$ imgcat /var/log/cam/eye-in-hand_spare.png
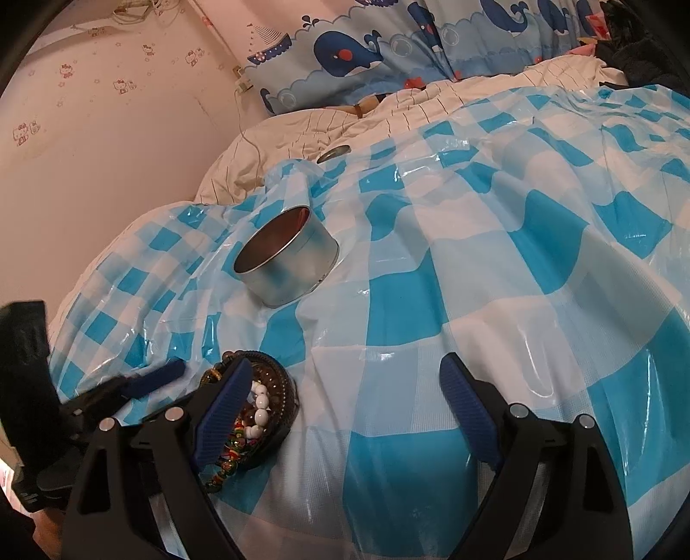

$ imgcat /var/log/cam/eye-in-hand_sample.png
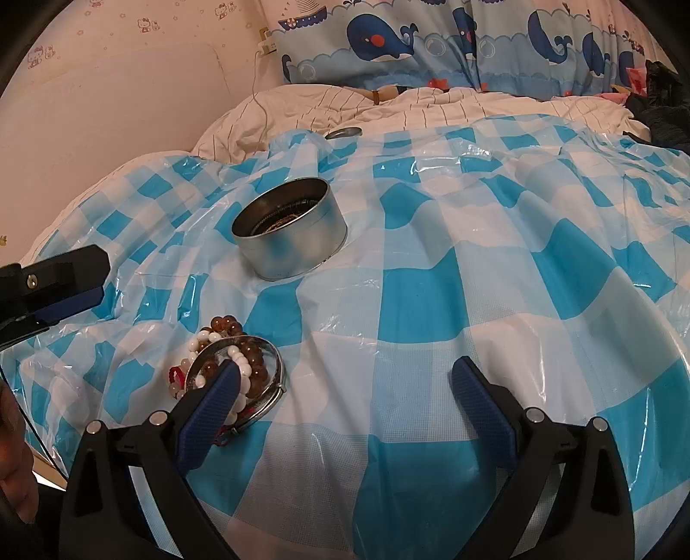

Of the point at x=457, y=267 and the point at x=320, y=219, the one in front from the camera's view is the point at x=457, y=267.
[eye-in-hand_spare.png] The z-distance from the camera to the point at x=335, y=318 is eighteen centimetres.
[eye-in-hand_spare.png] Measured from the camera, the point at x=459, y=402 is nine centimetres away.
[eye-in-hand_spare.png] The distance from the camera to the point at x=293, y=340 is nineteen centimetres.
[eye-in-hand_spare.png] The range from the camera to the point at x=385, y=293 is seventeen centimetres.
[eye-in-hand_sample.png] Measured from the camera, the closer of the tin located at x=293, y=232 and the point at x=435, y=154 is the tin located at x=293, y=232.
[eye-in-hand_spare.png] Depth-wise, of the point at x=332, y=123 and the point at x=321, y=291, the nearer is the point at x=321, y=291.
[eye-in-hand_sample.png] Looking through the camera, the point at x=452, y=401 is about ten centimetres away.
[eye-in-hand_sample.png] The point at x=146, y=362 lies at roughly sixteen centimetres from the camera.
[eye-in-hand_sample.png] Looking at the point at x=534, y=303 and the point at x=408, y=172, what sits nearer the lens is the point at x=534, y=303.
